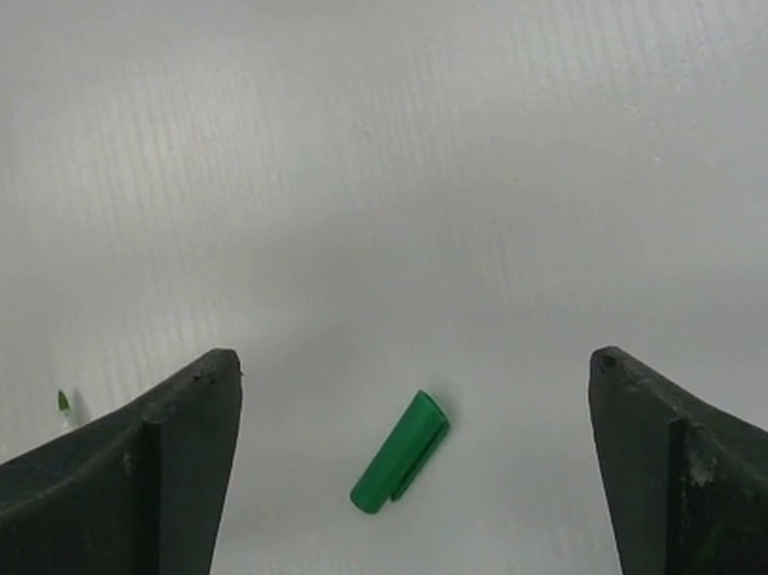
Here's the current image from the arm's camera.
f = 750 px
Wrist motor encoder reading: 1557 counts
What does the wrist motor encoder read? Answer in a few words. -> 1557 counts
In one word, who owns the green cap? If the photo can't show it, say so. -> Unknown
For this frame, decide whether the end effector is aligned with the green cap near (398, 451) to within 3.9 centimeters. -> No.
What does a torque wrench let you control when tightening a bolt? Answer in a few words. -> How much torque is applied
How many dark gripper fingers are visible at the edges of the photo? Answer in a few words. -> Two gripper fingers
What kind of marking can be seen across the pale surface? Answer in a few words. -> Faint, roughly parallel streaks
